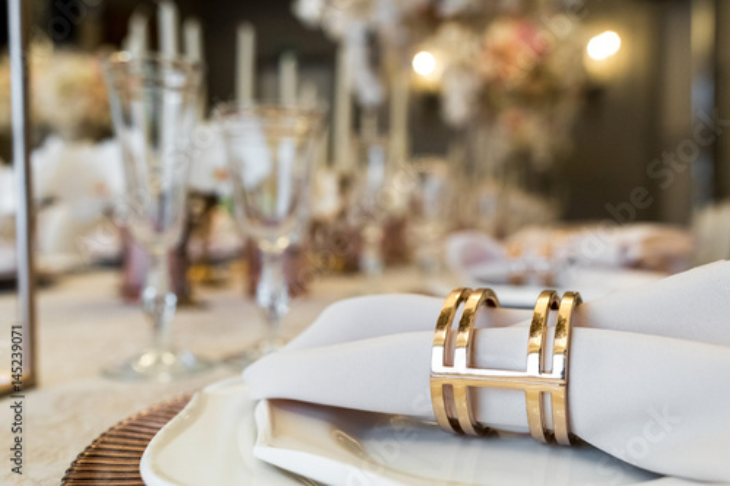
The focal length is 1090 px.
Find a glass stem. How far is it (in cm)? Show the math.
Pixel: (159, 301)
Edges: (156, 251), (161, 351)
Apparent size = sqrt((161 - 156)^2 + (351 - 251)^2) = 100 px
True size: about 5.8 cm
Distance from the camera = focal length * true size / apparent size = 1090 * 5.8 / 100 = 63.2 cm
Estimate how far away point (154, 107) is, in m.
0.641
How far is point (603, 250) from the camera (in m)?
0.912
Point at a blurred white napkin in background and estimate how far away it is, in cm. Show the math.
Pixel: (573, 256)
Edges: (447, 259), (692, 253)
Apparent size = sqrt((692 - 447)^2 + (259 - 253)^2) = 245 px
True size: about 20.4 cm
Distance from the camera = focal length * true size / apparent size = 1090 * 20.4 / 245 = 90.8 cm
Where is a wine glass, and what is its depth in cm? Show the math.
Pixel: (154, 190)
Edges: (151, 56), (159, 380)
Apparent size = sqrt((159 - 151)^2 + (380 - 56)^2) = 324 px
True size: about 19.0 cm
Distance from the camera = focal length * true size / apparent size = 1090 * 19.0 / 324 = 63.9 cm
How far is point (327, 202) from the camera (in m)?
1.020
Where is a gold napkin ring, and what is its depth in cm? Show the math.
Pixel: (529, 380)
Edges: (431, 364), (568, 368)
Apparent size = sqrt((568 - 431)^2 + (368 - 364)^2) = 137 px
True size: about 5.3 cm
Distance from the camera = focal length * true size / apparent size = 1090 * 5.3 / 137 = 42.2 cm
